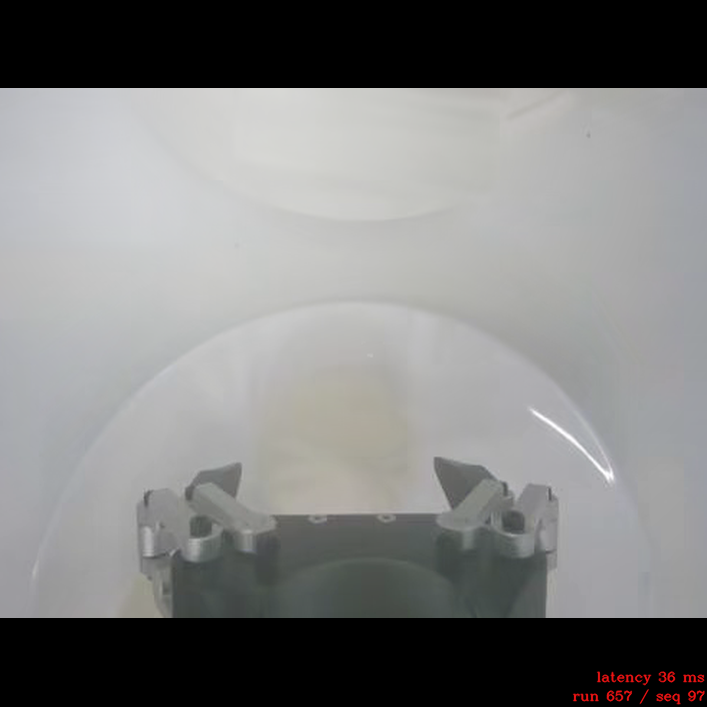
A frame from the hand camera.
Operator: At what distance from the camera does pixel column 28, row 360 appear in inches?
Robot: 9.2 inches.
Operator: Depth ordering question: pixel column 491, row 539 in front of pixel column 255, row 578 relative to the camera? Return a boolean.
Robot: False
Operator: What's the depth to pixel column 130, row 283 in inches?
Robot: 9.8 inches.
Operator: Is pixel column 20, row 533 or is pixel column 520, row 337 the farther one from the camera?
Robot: Pixel column 520, row 337.
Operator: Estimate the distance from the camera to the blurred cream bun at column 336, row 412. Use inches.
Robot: 9.9 inches.
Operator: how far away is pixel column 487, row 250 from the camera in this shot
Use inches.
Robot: 11.3 inches.
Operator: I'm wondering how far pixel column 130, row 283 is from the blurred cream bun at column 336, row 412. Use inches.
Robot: 5.2 inches.
